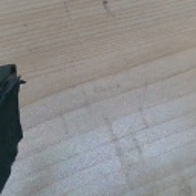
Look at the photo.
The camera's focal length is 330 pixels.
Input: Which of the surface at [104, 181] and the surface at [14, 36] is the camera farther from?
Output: The surface at [14, 36] lies farther out.
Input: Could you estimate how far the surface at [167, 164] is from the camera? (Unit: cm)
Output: Somewhere near 15.4 cm.
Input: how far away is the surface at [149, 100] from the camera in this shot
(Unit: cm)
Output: The camera is 16.5 cm from the surface at [149, 100].
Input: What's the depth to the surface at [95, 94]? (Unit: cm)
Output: Maybe 17.0 cm.
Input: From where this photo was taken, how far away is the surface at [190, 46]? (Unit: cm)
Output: 17.4 cm, roughly.
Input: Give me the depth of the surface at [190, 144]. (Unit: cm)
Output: Maybe 15.5 cm.
